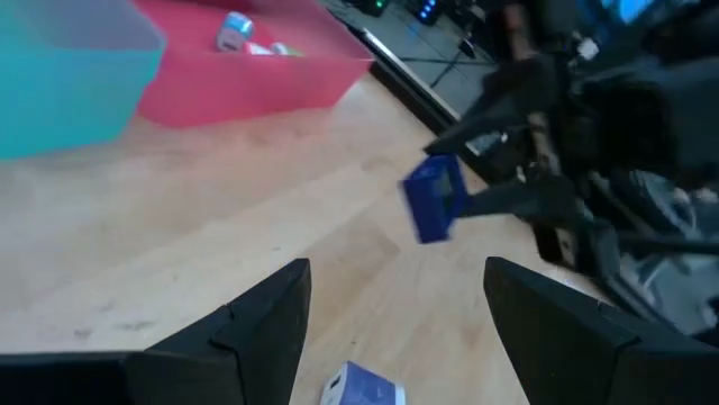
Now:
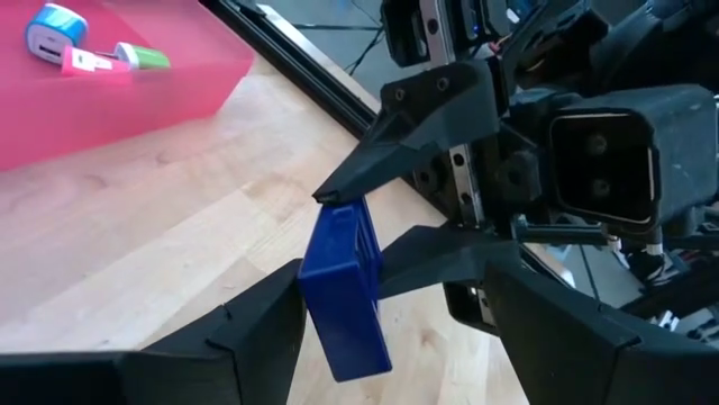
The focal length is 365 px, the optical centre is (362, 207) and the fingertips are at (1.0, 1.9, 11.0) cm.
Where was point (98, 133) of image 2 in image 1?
[262, 104]
